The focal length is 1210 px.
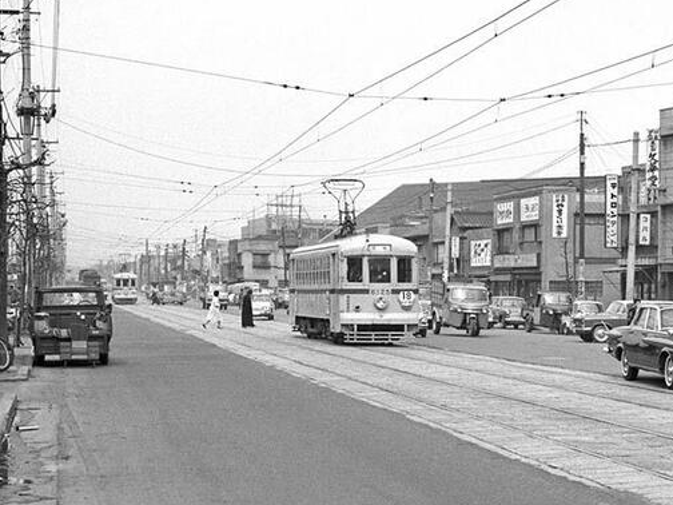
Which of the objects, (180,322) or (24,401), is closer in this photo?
(24,401)

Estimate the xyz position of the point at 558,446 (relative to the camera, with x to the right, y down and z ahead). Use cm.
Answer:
(255, 223, 1376)

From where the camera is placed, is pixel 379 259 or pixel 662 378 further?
pixel 379 259

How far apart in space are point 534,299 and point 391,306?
38.9 meters

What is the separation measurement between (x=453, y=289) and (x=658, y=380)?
24.7 meters

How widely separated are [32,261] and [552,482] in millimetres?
43288

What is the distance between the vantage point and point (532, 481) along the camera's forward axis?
1133 cm

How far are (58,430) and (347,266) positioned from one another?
73.3 feet

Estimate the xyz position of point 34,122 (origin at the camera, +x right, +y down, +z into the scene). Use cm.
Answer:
(-1219, -525, 4919)

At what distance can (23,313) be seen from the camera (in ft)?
144

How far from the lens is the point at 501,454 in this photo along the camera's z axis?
519 inches

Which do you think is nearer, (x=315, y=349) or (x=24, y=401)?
(x=24, y=401)

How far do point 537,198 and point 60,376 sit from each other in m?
54.6

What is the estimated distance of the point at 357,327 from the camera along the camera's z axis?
38.4 meters

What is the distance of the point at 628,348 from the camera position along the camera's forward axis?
23645 millimetres

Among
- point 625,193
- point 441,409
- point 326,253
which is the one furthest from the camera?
point 625,193

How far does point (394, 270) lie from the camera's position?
127ft

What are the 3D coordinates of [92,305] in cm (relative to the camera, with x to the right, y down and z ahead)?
(-615, 133, 3075)

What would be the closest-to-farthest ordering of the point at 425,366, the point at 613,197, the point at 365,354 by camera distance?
the point at 425,366 < the point at 365,354 < the point at 613,197

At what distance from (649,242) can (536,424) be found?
48.9 metres

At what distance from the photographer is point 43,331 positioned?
29760 millimetres

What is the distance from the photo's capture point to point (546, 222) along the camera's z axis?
76696 millimetres

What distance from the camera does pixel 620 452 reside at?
43.5 ft
